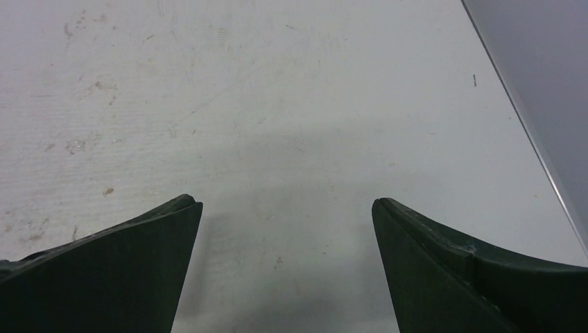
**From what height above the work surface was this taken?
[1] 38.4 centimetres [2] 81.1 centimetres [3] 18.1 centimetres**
3

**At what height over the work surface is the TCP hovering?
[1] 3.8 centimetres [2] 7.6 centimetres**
1

